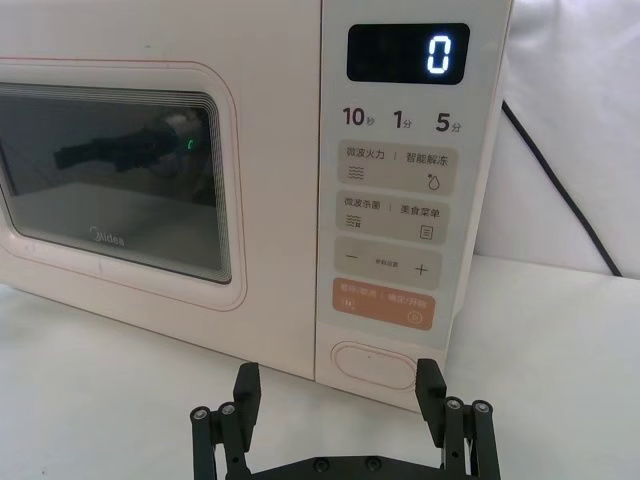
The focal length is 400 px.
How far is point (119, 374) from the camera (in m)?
0.294
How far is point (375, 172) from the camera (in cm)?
19.8
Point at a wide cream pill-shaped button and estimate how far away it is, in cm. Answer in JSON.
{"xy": [372, 365], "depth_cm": 24.6}
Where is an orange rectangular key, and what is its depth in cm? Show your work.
Location: (387, 303)
Edge pixels: (333, 294), (434, 314)
Apparent span = sqrt((434 - 333)**2 + (314 - 294)**2) = 103 px
Actual span ~ 5.8 cm
Depth = focal length * actual span / apparent span = 400 * 5.8 / 103 = 22.5 cm
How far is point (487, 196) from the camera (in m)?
0.473
